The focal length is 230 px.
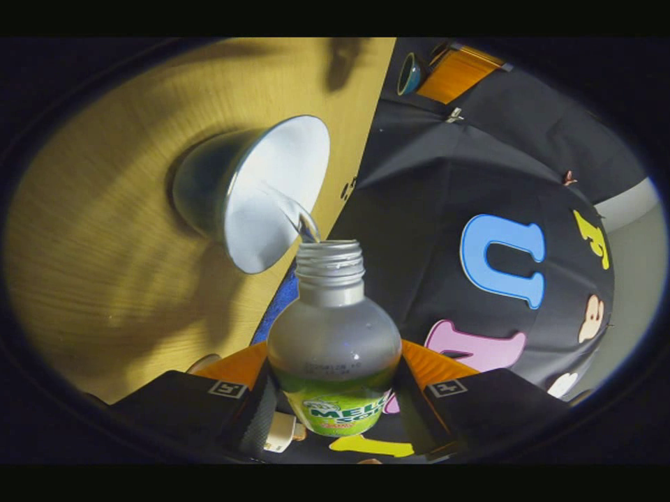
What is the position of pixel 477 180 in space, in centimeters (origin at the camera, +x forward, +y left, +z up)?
(48.3, -39.2, 22.3)

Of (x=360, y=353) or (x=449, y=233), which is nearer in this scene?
(x=360, y=353)

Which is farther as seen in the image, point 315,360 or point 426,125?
point 426,125

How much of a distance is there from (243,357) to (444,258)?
0.539 m

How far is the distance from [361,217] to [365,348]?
56.1 cm

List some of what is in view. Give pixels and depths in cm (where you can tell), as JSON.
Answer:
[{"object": "bottle", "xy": [333, 341], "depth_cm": 8.2}, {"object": "teacup", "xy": [257, 192]}, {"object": "lid", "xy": [409, 73]}]

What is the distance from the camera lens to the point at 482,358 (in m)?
0.411

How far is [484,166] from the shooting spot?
461 millimetres

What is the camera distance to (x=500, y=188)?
45.4 cm

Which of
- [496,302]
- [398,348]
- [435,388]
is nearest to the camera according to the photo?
[435,388]

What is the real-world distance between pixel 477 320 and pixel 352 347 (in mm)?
538

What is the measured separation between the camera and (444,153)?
0.509 metres

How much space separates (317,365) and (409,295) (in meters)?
0.475

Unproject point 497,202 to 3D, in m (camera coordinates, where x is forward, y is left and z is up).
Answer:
(0.466, -0.446, 0.155)

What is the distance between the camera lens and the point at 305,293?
9.3cm

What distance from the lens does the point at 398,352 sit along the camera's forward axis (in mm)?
94

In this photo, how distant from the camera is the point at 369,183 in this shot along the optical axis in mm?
636

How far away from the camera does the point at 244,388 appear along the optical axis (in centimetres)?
7.0
